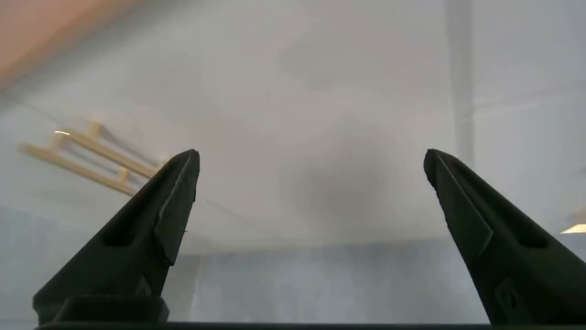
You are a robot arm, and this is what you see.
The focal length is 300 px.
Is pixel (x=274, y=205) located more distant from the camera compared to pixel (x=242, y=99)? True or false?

true

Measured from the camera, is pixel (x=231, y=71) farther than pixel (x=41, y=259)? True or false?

false

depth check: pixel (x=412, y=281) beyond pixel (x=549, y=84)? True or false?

true

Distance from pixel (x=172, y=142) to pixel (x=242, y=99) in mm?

Measured point to point, pixel (x=242, y=99) and pixel (x=172, y=142) are 118 mm apart.

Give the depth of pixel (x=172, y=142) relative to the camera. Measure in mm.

Pixel (x=172, y=142) has a depth from the camera of 342 mm.

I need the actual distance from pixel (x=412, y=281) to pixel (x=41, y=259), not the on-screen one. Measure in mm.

Between pixel (x=412, y=281) and pixel (x=41, y=259), the distance is 818 mm.

